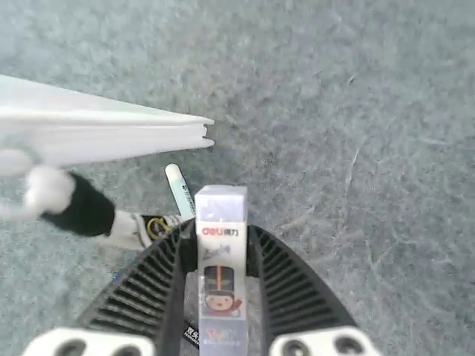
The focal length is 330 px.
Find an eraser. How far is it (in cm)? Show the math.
Position in the image: (220, 204)
Edges: (198, 270), (246, 270)
Apparent span = 246 − 198 = 48 px
Real span ≈ 1.7 cm
Depth = focal length × real span ÷ apparent span = 330 × 1.7 ÷ 48 = 11.7 cm
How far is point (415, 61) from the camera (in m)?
0.283
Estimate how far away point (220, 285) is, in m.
0.121
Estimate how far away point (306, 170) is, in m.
0.271
